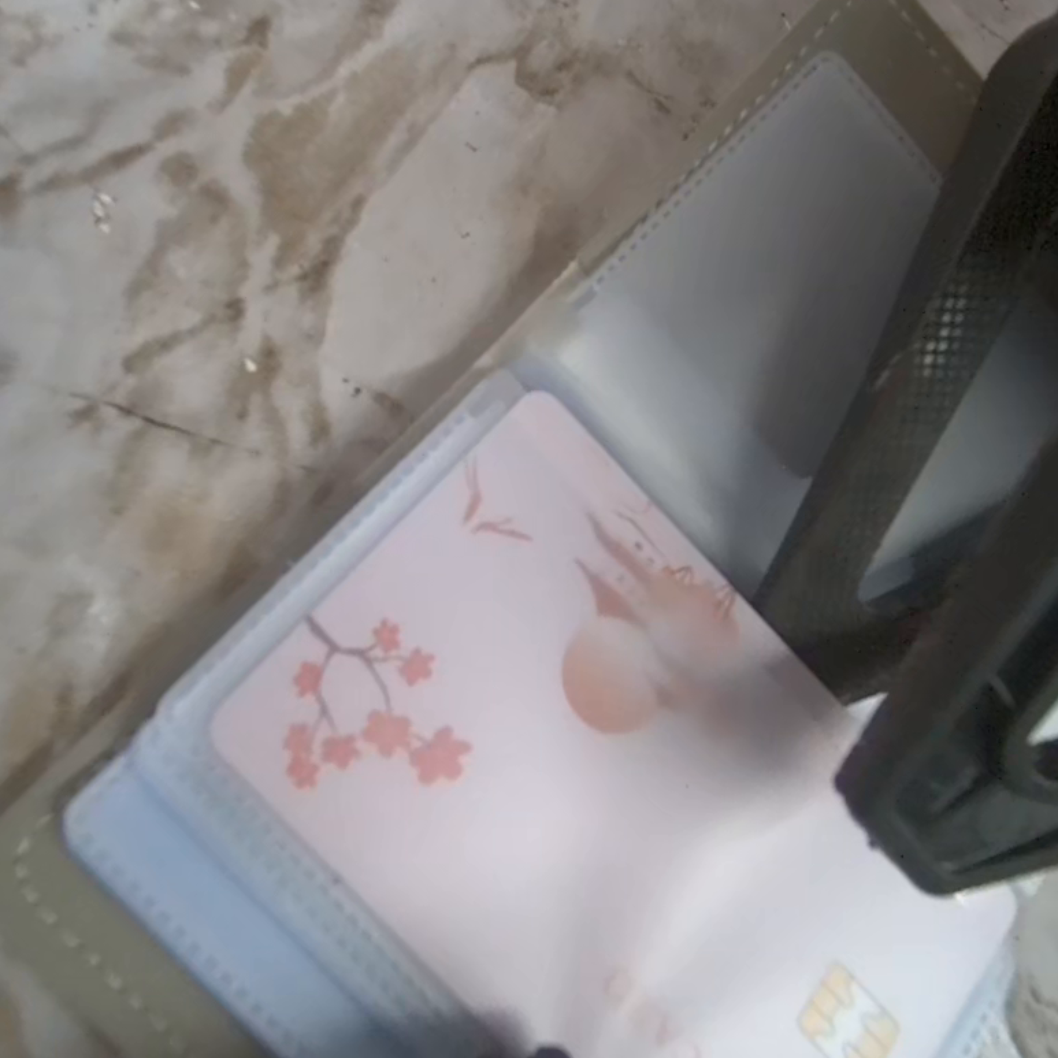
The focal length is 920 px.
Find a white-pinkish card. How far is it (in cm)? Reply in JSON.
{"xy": [531, 731], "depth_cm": 9.8}
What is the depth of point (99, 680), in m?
0.103
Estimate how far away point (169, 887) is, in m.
0.090
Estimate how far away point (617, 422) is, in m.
0.118
